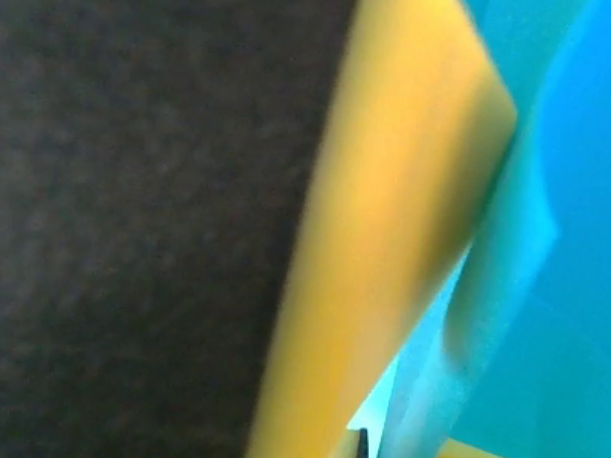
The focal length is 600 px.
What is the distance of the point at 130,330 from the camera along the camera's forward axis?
2.9 cm

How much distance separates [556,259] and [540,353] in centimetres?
1.4

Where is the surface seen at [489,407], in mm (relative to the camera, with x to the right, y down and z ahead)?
(28, 27, 89)

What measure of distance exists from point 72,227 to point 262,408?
1.6cm

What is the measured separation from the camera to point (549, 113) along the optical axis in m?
0.075

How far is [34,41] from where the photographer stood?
0.022 meters

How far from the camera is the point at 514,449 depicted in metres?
0.088

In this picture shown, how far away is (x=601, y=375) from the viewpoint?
0.080m

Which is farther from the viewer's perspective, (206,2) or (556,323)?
(556,323)

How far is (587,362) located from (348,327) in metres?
0.060

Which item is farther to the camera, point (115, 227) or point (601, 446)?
point (601, 446)

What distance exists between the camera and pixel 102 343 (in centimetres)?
2.9

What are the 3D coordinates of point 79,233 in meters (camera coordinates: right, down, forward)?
(-0.009, 0.000, 0.026)

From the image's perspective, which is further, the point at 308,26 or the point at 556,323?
the point at 556,323

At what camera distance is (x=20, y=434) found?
0.030 m

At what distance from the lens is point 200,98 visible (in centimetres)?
2.5

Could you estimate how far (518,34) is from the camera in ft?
0.246

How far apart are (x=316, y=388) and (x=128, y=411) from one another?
0.011 m

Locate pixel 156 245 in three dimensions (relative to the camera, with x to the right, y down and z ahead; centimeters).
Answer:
(-0.7, 0.1, 2.8)
